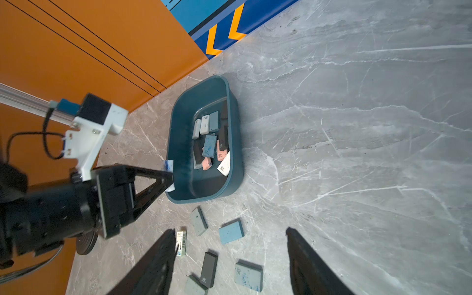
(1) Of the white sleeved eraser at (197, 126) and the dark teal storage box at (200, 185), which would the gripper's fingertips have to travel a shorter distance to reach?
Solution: dark teal storage box
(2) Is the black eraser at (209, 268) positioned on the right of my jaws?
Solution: nope
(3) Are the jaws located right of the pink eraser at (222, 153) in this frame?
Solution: yep
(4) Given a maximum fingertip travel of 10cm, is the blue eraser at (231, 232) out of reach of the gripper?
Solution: yep
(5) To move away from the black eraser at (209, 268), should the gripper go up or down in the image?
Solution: up
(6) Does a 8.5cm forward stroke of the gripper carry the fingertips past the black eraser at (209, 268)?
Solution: nope
